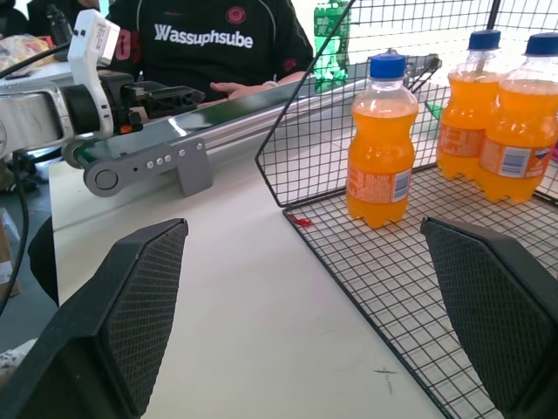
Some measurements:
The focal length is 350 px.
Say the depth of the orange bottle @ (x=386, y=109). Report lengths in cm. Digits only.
28.7
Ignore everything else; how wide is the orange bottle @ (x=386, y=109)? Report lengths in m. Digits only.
0.050
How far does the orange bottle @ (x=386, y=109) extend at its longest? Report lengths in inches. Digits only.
6.2
